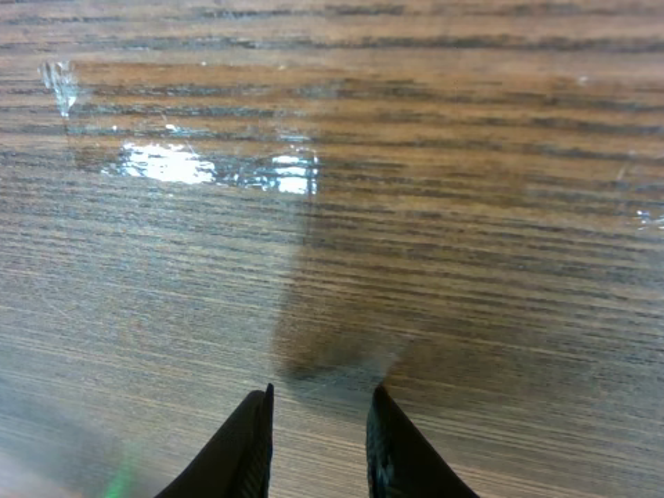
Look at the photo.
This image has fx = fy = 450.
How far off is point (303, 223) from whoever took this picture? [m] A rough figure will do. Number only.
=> 0.07
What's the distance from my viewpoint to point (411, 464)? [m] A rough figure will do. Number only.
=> 0.06
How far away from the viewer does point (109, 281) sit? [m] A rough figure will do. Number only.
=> 0.09
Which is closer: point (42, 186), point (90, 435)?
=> point (42, 186)
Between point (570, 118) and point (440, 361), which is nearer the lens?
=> point (570, 118)
